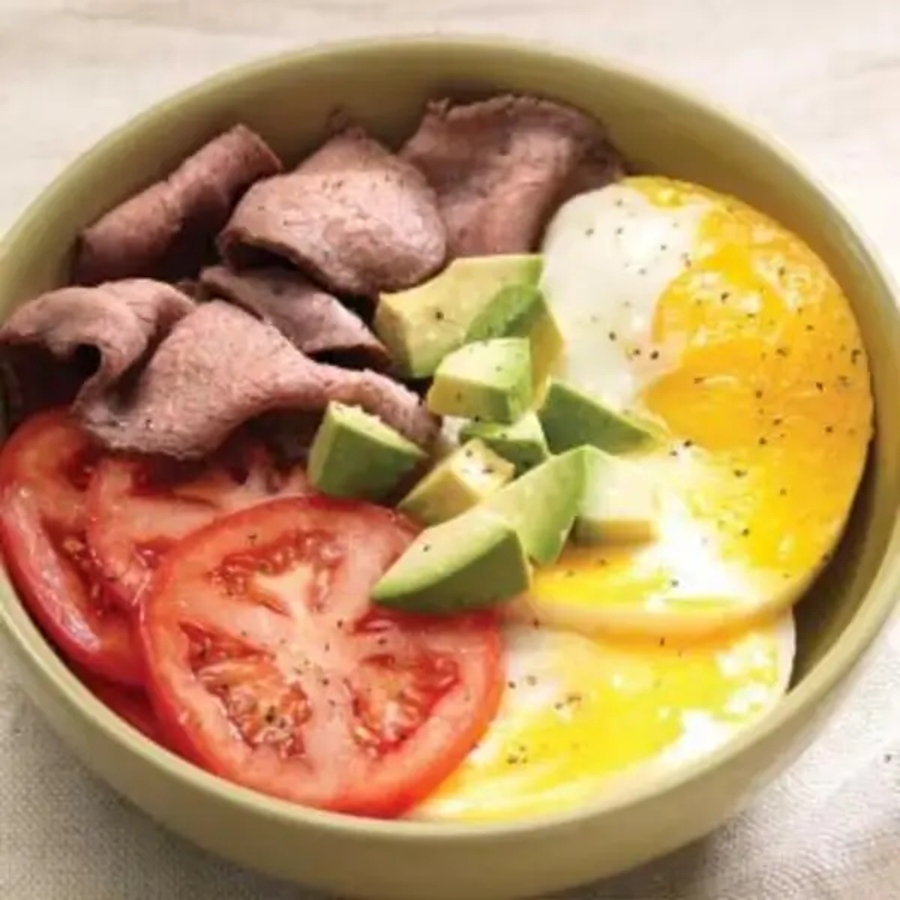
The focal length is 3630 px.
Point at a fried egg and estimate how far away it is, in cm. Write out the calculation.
Position in the image: (711, 402)
Edges: (689, 186), (720, 627)
Span in the image = √((720 - 689)² + (627 - 186)²) = 442 px
Physical span ≈ 8.6 cm
Depth = focal length · physical span / span in the image = 3630 · 8.6 / 442 = 70.6 cm
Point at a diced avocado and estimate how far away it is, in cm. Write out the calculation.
Position in the image: (446, 308)
Edges: (387, 348), (537, 255)
Span in the image = √((537 - 387)² + (348 - 255)²) = 176 px
Physical span ≈ 3.5 cm
Depth = focal length · physical span / span in the image = 3630 · 3.5 / 176 = 72.2 cm
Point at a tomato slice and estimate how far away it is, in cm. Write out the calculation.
Position in the image: (312, 659)
Edges: (156, 572), (468, 749)
Span in the image = √((468 - 156)² + (749 - 572)²) = 359 px
Physical span ≈ 6.5 cm
Depth = focal length · physical span / span in the image = 3630 · 6.5 / 359 = 65.7 cm
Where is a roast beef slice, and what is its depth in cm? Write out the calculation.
Position in the image: (237, 387)
Edges: (81, 408), (411, 393)
Span in the image = √((411 - 81)² + (408 - 393)²) = 330 px
Physical span ≈ 6.3 cm
Depth = focal length · physical span / span in the image = 3630 · 6.3 / 330 = 69.3 cm
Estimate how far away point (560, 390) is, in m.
0.688
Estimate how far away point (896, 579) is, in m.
0.663
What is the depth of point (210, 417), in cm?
68.2
